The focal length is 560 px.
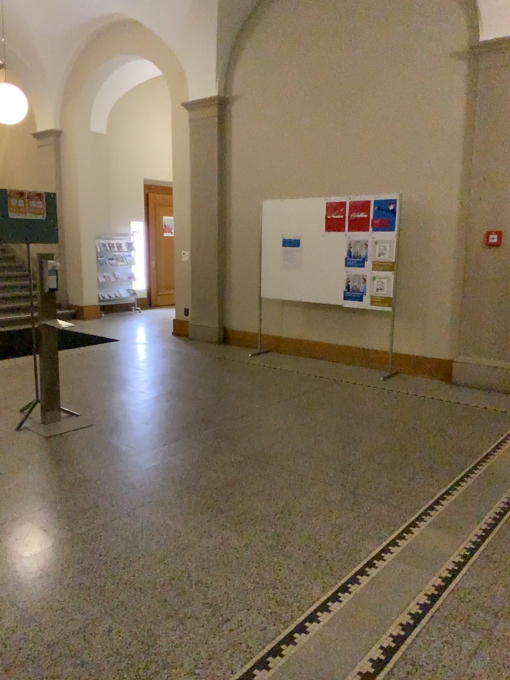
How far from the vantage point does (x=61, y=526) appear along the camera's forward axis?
2869 millimetres

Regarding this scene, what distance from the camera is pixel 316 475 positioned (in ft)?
11.6

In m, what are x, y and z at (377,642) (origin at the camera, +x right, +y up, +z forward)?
(0.45, -1.14, 2.07)

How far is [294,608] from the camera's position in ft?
7.41

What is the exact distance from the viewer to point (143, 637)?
2084mm

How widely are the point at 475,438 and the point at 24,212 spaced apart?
12.5 ft

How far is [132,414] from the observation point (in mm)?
4629

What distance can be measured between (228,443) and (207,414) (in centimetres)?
66

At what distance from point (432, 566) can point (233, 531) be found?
3.16 feet

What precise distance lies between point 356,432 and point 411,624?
2156 millimetres

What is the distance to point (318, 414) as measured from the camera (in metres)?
4.73

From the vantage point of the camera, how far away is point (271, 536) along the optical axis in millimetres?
2803

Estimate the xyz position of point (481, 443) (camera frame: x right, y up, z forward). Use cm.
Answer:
(164, -80, 407)

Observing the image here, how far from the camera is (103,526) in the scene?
288 cm

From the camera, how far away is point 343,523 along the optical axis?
294 cm

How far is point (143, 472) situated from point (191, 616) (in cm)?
142

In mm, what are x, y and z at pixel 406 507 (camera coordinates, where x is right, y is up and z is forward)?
(845, -969, 3125)

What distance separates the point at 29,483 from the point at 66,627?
54.9 inches
